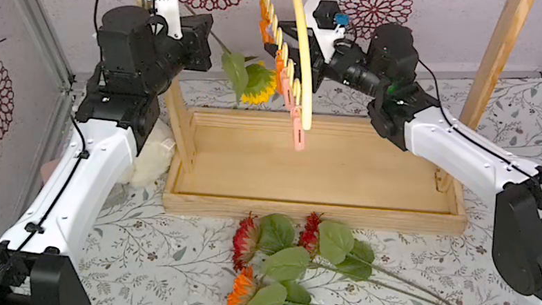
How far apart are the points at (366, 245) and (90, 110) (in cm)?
57.3
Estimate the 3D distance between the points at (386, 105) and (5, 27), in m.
0.81
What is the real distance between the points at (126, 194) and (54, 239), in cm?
57.5
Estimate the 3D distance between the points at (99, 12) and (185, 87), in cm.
25.3
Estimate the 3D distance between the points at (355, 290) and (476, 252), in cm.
24.2
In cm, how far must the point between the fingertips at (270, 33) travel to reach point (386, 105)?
21.7
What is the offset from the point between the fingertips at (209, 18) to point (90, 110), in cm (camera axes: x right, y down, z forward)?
-10.9, 15.0, -20.5
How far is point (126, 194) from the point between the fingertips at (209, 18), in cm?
42.9
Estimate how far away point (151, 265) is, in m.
0.94
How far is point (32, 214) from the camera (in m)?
0.49
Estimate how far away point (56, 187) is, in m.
0.51
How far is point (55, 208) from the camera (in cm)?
49.3
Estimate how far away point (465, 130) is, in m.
0.65
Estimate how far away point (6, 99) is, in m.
1.04
